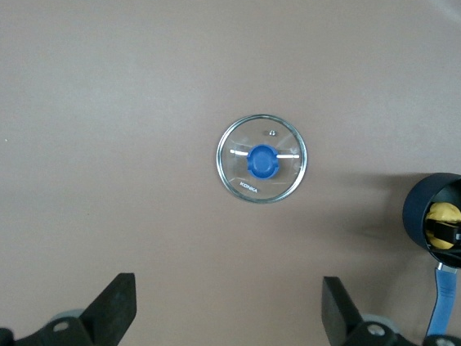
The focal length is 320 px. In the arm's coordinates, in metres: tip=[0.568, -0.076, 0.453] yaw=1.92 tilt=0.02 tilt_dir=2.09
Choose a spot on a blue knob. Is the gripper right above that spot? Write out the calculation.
Blue knob: pixel (261, 158)
Spot straight below the gripper: (239, 186)
Offset right in the image ≈ 0.041 m
Offset up in the image ≈ 0.056 m
Image right, in the arm's axes = (cos(yaw), sin(yaw)) = (cos(1.92), sin(1.92)) = (-0.342, 0.940)
Image up, in the arm's axes = (-sin(yaw), cos(yaw)) = (-0.940, -0.342)
Move = offset right · image right + offset up · image up = 0.041 · (-0.342, 0.940) + 0.056 · (-0.940, -0.342) = (-0.067, 0.019) m
Target = tip + move = (0.568, -0.076) + (-0.067, 0.019) = (0.501, -0.057) m
Distance to move = √((-0.067)² + 0.019²) = 0.070 m
Lined up (within 0.02 m)? 0.070 ≥ 0.02, so no
